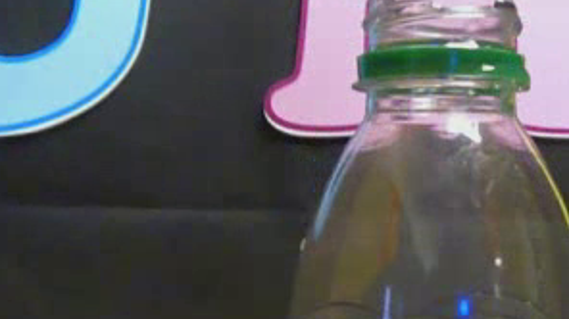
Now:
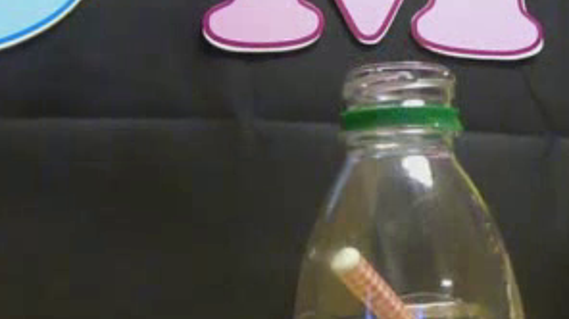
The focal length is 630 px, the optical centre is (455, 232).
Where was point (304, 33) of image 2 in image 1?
hidden
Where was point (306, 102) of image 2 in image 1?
hidden
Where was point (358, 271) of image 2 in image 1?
moved
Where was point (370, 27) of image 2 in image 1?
hidden
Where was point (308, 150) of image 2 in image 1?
hidden
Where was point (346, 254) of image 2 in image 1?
moved
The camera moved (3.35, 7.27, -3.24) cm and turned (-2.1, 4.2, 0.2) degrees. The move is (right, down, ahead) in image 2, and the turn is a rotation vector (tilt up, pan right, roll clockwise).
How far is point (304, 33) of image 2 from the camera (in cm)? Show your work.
In image 1: hidden, so can't triangulate
Estimated depth ≈ 52.7 cm
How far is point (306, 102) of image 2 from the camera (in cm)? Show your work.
In image 1: hidden, so can't triangulate
Estimated depth ≈ 53.6 cm
